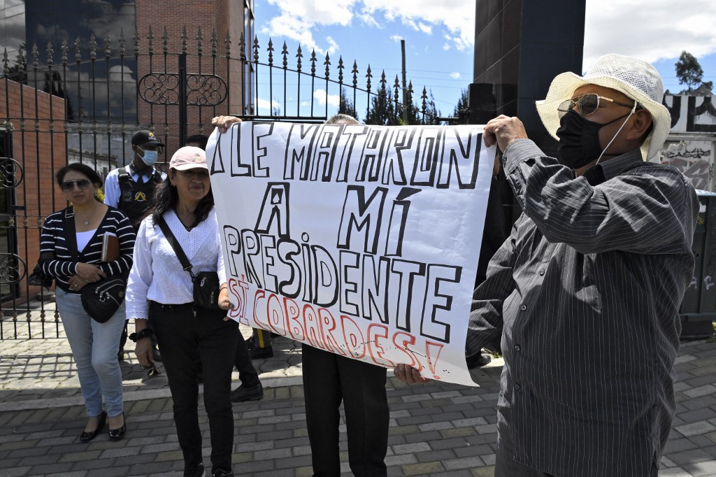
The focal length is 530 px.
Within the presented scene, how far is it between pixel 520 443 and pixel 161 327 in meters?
2.13

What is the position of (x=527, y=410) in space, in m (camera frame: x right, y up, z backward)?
(0.57, -0.58, -1.78)

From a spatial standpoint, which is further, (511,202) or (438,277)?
(511,202)

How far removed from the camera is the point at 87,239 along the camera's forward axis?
12.7ft

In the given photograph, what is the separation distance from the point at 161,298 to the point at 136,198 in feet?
8.77

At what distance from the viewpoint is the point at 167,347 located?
121 inches

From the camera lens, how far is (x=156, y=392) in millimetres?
4723

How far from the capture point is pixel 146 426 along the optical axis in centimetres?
414

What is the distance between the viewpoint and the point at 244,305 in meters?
2.79

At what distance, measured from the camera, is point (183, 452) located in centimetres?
319

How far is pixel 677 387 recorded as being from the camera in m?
4.53

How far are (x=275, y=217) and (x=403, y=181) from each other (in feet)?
2.40

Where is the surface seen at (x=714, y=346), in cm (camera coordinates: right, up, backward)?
(377, -114, -559)

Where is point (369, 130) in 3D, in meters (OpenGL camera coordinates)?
(0.05, 0.48, -2.32)

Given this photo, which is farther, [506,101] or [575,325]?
[506,101]

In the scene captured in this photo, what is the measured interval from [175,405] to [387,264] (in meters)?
1.80

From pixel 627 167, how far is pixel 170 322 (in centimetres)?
248

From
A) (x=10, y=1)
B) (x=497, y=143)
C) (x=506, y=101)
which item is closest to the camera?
(x=497, y=143)

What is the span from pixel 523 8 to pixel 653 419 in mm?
4131

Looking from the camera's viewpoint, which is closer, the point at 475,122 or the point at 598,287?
the point at 598,287

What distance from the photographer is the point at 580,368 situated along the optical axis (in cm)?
164

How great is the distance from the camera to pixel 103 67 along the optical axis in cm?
2333

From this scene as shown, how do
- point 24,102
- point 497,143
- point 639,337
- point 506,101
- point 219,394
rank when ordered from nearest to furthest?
point 639,337 → point 497,143 → point 219,394 → point 506,101 → point 24,102
